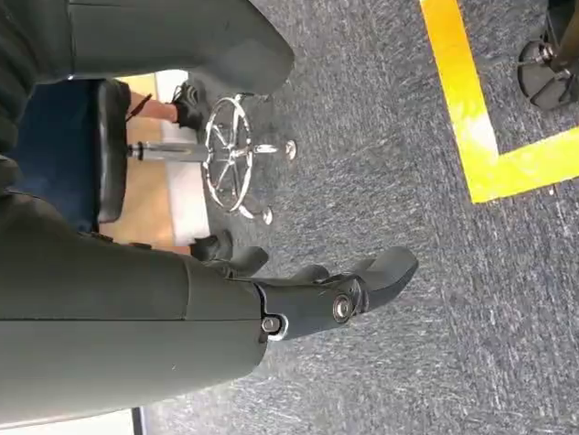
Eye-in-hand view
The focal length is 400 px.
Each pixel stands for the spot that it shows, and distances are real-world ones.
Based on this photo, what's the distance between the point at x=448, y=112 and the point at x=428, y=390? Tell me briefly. About 0.468 m, straight-line.
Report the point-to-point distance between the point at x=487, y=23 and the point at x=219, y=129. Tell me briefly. Close to 0.822 m.
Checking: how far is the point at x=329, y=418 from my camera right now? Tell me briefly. Around 0.908 m.
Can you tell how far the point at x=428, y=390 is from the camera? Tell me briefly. I'd say 0.672 m.
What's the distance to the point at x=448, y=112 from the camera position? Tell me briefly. It's about 0.601 m away.
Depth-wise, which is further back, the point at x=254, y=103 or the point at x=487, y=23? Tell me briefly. That would be the point at x=254, y=103.
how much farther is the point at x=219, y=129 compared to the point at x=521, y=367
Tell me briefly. 0.666 m more distance.
